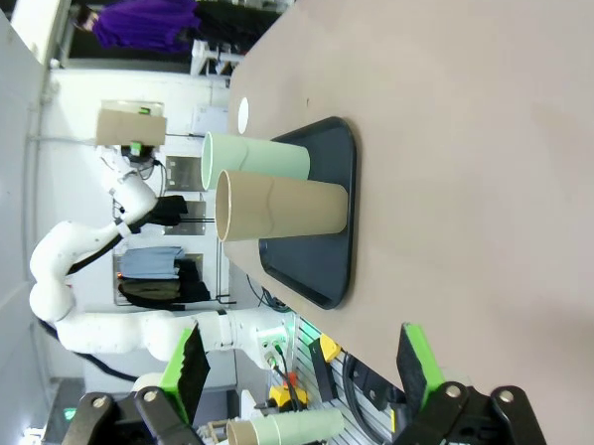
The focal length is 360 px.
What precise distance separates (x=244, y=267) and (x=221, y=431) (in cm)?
312.4

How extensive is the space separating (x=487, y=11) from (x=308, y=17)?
0.400 m

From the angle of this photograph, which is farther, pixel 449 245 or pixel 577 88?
pixel 449 245

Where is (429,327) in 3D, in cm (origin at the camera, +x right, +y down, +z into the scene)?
(12.8, 10.0, 32.2)

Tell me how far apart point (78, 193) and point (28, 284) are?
124.4 centimetres

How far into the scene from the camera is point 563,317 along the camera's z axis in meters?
0.197

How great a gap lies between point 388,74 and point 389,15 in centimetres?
8.0

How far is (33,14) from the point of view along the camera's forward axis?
9.341 feet

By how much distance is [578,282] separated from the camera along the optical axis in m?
0.189

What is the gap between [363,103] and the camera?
0.432 metres

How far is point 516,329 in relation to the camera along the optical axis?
0.233m

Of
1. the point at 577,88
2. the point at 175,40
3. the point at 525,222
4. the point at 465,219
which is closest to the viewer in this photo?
the point at 577,88

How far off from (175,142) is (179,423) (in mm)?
4322

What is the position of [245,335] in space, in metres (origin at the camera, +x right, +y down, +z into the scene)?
(-0.139, 0.305, 0.938)

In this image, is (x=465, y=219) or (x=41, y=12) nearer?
(x=465, y=219)

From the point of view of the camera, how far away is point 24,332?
301.0cm

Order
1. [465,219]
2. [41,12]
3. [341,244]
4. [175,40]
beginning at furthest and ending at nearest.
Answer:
[41,12]
[175,40]
[341,244]
[465,219]

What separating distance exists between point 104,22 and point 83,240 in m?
1.786

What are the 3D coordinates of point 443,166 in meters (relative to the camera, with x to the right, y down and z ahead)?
(0.135, -0.053, 0.313)

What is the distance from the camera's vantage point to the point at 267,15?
2202 millimetres

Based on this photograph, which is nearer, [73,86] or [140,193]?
[140,193]

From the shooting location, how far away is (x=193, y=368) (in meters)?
0.118

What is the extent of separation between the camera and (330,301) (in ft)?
1.588
